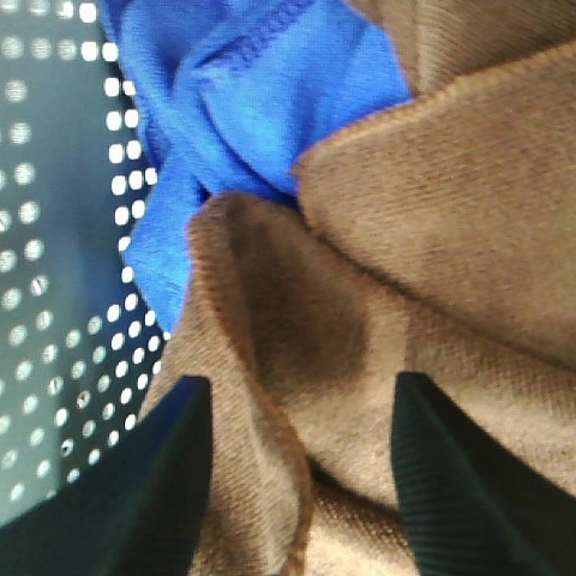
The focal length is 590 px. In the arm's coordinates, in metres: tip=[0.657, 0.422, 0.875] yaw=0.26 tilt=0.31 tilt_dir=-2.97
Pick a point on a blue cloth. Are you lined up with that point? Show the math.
Blue cloth: at (244, 83)
Going straight down, the gripper lands at: (300, 413)
Offset right in the image ≈ -0.028 m
Offset up in the image ≈ 0.062 m
Image right, in the arm's axes = (cos(yaw), sin(yaw)) = (cos(0.26), sin(0.26)) = (0.966, 0.257)
Image up, in the arm's axes = (-sin(yaw), cos(yaw)) = (-0.257, 0.966)
Move = offset right · image right + offset up · image up = -0.028 · (0.966, 0.257) + 0.062 · (-0.257, 0.966) = (-0.043, 0.053) m
Goal = tip + move = (0.657, 0.422) + (-0.043, 0.053) = (0.614, 0.475) m
Length of the move = √((-0.043)² + 0.053²) = 0.068 m
Lined up (within 0.02 m)? 0.068 ≥ 0.02, so no
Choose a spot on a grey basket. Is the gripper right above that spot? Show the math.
Grey basket: at (41, 341)
Going straight down, the gripper lands at: (300, 413)
Offset right in the image ≈ -0.080 m
Offset up in the image ≈ -0.007 m (measured parallel to the ground, though from here the point appears above the landing spot)
Image right, in the arm's axes = (cos(yaw), sin(yaw)) = (cos(0.26), sin(0.26)) = (0.966, 0.257)
Image up, in the arm's axes = (-sin(yaw), cos(yaw)) = (-0.257, 0.966)
Move = offset right · image right + offset up · image up = -0.080 · (0.966, 0.257) + (-0.007) · (-0.257, 0.966) = (-0.075, -0.027) m
Goal = tip + move = (0.657, 0.422) + (-0.075, -0.027) = (0.582, 0.395) m
Length of the move = √((-0.075)² + (-0.027)²) = 0.080 m
Lined up (within 0.02 m)? 0.080 ≥ 0.02, so no
